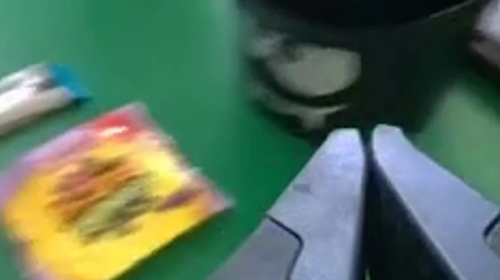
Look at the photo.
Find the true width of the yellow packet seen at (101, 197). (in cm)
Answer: About 7.3 centimeters.
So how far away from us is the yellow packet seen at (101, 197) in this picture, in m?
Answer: About 0.281 meters.
